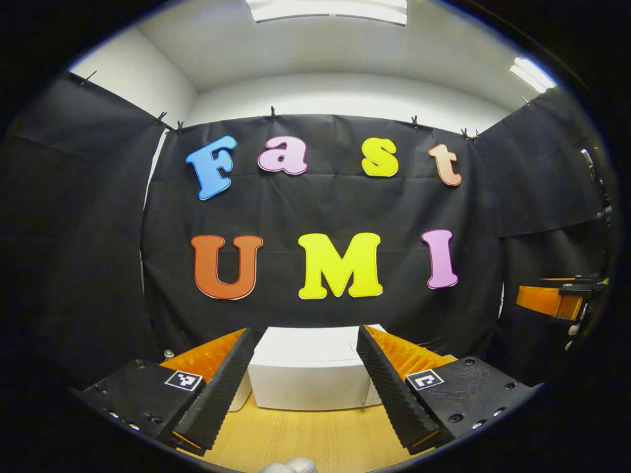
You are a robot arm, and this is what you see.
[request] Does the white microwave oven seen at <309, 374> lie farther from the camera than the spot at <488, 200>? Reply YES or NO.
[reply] NO
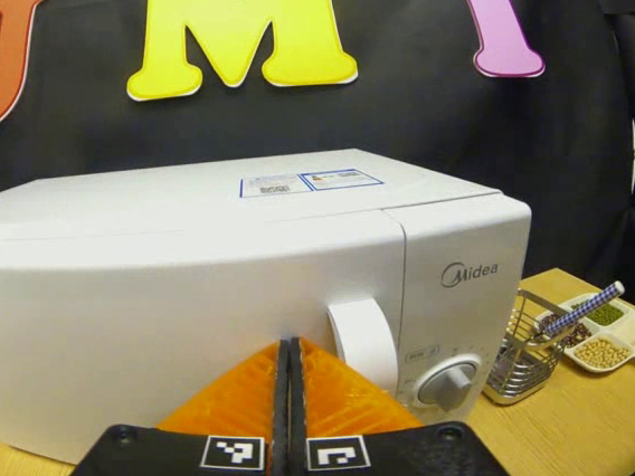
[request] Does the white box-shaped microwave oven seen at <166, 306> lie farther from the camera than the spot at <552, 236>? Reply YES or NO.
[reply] NO
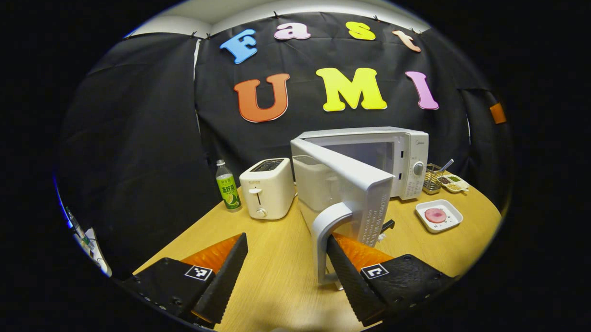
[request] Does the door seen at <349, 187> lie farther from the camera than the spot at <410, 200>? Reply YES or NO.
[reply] NO
